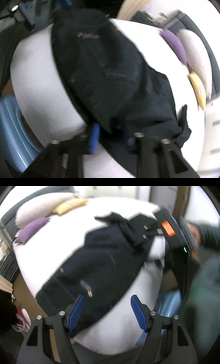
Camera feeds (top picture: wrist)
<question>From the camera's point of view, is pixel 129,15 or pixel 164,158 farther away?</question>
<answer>pixel 129,15</answer>
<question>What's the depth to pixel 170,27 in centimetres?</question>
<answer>117.4 cm</answer>
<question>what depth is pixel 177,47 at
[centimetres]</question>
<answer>60.8 cm</answer>
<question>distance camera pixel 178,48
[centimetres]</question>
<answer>60.9 cm</answer>
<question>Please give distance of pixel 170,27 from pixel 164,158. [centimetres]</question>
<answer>203.7 cm</answer>
